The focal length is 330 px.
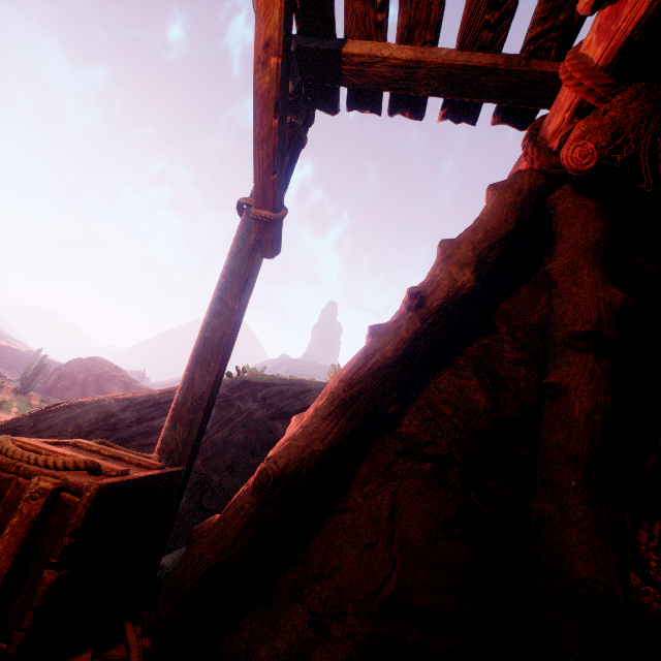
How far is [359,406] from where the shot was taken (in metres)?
2.10

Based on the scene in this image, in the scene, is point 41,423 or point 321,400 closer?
point 321,400

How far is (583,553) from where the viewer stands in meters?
1.59

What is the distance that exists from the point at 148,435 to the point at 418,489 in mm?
3692

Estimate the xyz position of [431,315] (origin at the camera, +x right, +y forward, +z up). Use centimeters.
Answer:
(69, 226, 10)

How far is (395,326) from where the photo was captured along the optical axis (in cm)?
225

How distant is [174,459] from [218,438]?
1989 millimetres

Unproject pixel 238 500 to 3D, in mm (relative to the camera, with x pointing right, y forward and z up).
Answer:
(-547, 1957, -1006)

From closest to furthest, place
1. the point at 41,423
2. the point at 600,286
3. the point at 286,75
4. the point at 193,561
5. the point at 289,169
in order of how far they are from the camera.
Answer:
1. the point at 193,561
2. the point at 600,286
3. the point at 286,75
4. the point at 289,169
5. the point at 41,423

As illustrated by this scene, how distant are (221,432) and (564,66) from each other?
4.78 meters

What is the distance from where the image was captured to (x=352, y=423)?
2092 mm

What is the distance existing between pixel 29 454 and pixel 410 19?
349cm

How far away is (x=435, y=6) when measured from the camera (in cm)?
233

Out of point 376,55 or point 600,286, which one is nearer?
point 600,286

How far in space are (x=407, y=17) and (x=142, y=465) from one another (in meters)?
3.54

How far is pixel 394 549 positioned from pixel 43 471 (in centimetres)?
176

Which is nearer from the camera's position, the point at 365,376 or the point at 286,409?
the point at 365,376

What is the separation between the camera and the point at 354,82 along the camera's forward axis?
2799 millimetres

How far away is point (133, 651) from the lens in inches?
54.3

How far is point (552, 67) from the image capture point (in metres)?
2.37

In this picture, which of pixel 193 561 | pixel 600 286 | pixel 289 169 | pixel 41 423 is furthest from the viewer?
pixel 41 423

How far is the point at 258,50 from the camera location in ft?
7.14

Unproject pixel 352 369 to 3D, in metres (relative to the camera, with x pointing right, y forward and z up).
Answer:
(0.14, 2.13, -0.25)
